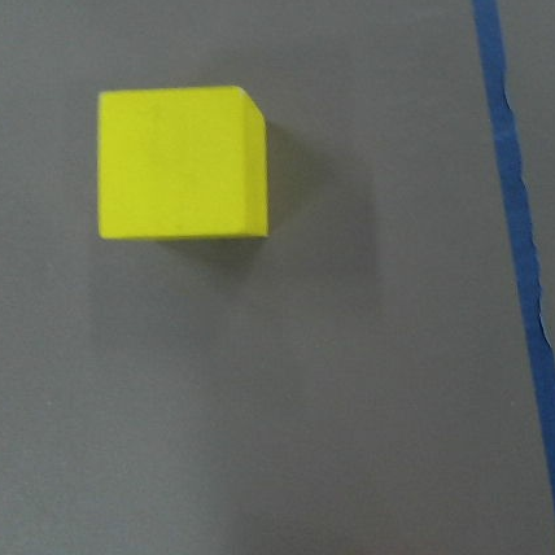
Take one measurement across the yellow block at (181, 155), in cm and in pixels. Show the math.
Physical size ≈ 4.8 cm
Opposite edges: (180, 89), (183, 237)
Size in the image = √((183 − 180)² + (237 − 89)²) = 148 px
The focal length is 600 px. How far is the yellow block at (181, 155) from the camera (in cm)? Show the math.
Depth = focal length × physical size / size in the image = 600 × 4.8 / 148 = 19.5 cm
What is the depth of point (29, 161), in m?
0.256
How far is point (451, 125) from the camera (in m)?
0.248
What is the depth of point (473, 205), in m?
0.248
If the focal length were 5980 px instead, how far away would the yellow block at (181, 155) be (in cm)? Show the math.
Depth = focal length × physical size / size in the image = 5980 × 4.8 / 148 = 193.9 cm
